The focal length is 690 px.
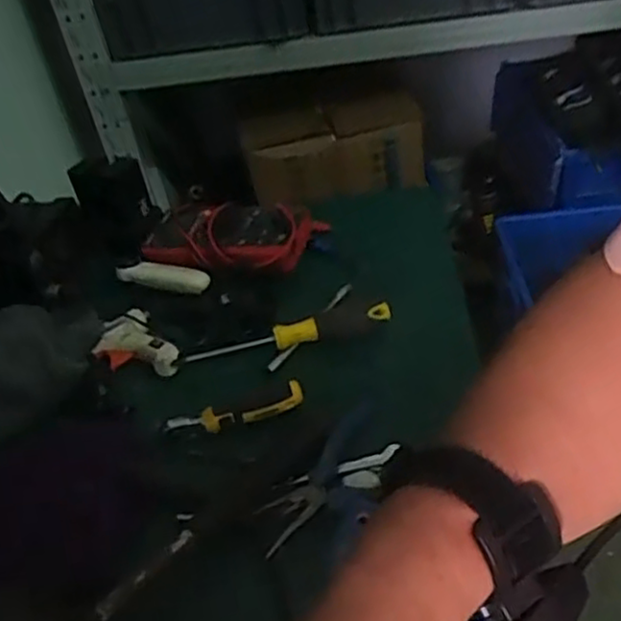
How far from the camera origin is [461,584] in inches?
9.23

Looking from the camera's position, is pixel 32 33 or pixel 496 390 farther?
pixel 32 33

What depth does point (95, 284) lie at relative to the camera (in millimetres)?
792

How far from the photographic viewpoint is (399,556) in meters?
0.24

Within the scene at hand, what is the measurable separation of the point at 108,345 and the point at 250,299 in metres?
0.17

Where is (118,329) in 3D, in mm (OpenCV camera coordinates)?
(-195, 20, 706)

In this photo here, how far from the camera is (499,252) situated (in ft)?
5.74

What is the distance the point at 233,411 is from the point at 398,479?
1.114ft

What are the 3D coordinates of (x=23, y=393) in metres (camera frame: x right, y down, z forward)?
(-0.261, 0.075, 0.631)

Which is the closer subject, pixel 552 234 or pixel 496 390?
pixel 496 390

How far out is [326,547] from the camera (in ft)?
1.60

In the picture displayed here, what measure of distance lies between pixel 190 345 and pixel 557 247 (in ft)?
4.50

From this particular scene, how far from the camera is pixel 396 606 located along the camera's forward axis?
8.78 inches

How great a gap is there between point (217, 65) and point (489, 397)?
1584 millimetres

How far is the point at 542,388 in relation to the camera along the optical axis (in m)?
0.28

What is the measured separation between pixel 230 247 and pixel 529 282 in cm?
121.9

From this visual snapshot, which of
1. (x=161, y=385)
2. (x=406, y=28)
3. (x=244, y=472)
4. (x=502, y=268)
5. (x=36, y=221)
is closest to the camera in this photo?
(x=244, y=472)

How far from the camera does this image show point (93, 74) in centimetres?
172.6

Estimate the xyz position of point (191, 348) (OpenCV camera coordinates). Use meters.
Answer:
(-0.115, 0.037, 0.671)

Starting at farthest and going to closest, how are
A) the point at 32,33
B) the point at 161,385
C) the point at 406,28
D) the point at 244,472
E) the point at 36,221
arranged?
1. the point at 406,28
2. the point at 32,33
3. the point at 36,221
4. the point at 161,385
5. the point at 244,472

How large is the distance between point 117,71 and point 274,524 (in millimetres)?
1401

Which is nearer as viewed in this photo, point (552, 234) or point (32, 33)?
point (32, 33)

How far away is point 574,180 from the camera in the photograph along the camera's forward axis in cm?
170.5
